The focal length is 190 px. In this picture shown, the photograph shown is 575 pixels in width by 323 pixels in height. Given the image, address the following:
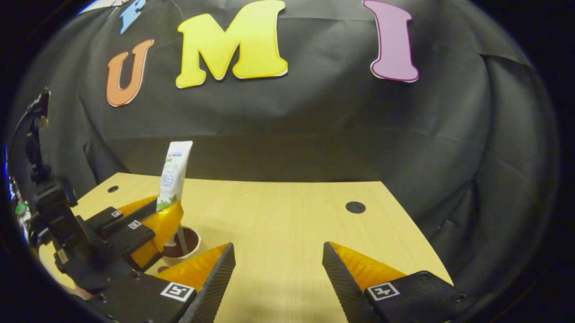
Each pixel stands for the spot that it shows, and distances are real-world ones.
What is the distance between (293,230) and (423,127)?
1.638 feet

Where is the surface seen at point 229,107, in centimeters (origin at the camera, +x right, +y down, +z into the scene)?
(-15.8, -16.8, 47.4)

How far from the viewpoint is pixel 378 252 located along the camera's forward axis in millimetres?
298

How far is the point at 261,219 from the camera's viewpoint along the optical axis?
0.417 meters

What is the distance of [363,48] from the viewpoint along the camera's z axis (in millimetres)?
362

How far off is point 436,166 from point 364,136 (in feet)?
1.029

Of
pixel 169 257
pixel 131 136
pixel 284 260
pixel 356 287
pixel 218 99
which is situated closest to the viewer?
pixel 356 287

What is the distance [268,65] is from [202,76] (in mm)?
198

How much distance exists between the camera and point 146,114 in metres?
0.489

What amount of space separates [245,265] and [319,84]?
19.08 inches

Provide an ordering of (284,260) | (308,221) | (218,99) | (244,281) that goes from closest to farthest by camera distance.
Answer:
1. (244,281)
2. (284,260)
3. (308,221)
4. (218,99)

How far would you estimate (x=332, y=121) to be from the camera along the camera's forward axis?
47.4 centimetres

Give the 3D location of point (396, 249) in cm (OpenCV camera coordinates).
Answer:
(23.1, 20.6, 29.8)

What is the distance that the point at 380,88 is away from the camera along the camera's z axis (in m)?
0.408

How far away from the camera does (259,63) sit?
41.8cm

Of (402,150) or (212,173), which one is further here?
(212,173)

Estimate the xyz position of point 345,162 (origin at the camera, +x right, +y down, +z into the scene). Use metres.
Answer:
(0.177, 0.004, 0.546)

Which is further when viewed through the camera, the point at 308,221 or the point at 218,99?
the point at 218,99

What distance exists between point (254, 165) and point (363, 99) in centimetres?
38.6

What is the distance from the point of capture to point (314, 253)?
313 mm

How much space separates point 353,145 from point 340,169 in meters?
0.102

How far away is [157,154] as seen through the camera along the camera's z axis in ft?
1.818

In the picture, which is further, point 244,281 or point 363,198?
point 363,198
